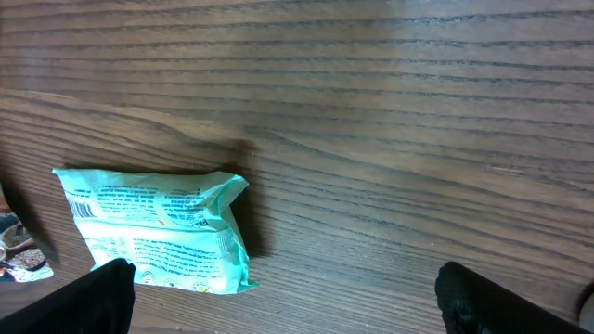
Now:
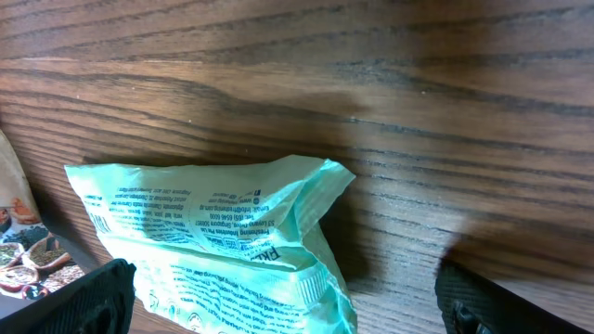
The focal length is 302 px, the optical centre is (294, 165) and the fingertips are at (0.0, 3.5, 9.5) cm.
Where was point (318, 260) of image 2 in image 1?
[229, 226]
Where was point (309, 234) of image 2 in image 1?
[224, 211]
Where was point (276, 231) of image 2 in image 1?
[207, 209]
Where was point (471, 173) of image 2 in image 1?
[309, 186]
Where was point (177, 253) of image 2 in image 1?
[140, 229]
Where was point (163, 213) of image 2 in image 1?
[140, 200]
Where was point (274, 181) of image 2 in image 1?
[207, 184]
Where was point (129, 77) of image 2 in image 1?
[117, 115]
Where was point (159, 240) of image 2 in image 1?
[130, 219]
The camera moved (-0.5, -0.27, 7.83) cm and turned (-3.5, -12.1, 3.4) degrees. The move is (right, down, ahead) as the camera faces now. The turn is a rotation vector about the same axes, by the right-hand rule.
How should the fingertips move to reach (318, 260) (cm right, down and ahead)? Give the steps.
Match in image 1: (229, 226)
Lens distortion: small
Corrected for the turn = (229, 226) rotated by (3.5, 12.1, -3.4) degrees = (297, 208)
Parallax in y = 208 − 260 = -52 px
Pixels from centre = 208 − 165 = 43 px
Depth = (focal length × move down − pixels from centre × move ahead) ÷ parallax = (302 × (-0.27) − 43 × 7.83) ÷ (-52) = (-81.54 − 336.69) ÷ (-52) = -418.23 ÷ (-52) = 8.0 cm
Right of the camera = (x − centre x) × depth ÷ focal length = (318 − 294) × 8.0 ÷ 302 = 0.6 cm
Down from the camera = (y − centre y) × depth ÷ focal length = (260 − 165) × 8.0 ÷ 302 = 2.5 cm
Offset = (right, down, depth) − fingertips = (0.6, 2.5, 8.0) − (0.0, 3.5, 9.5) = (0.6, -1.0, -1.5) cm
Between the fingers? maybe
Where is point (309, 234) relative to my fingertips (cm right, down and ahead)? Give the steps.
Match in image 1: (224, 211)
Lens distortion: small
Corrected for the turn = (224, 211) rotated by (3.5, 12.1, -3.4) degrees = (291, 193)
Parallax in y = 193 − 234 = -41 px
Pixels from centre = 193 − 165 = 28 px
Depth = (focal length × move down − pixels from centre × move ahead) ÷ parallax = (302 × (-0.27) − 28 × 7.83) ÷ (-41) = (-81.54 − 219.24) ÷ (-41) = -300.78 ÷ (-41) = 7.3 cm
Right of the camera = (x − centre x) × depth ÷ focal length = (309 − 294) × 7.3 ÷ 302 = 0.4 cm
Down from the camera = (y − centre y) × depth ÷ focal length = (234 − 165) × 7.3 ÷ 302 = 1.7 cm
Offset = (right, down, depth) − fingertips = (0.4, 1.7, 7.3) − (0.0, 3.5, 9.5) = (0.4, -1.8, -2.2) cm
Between the fingers? no
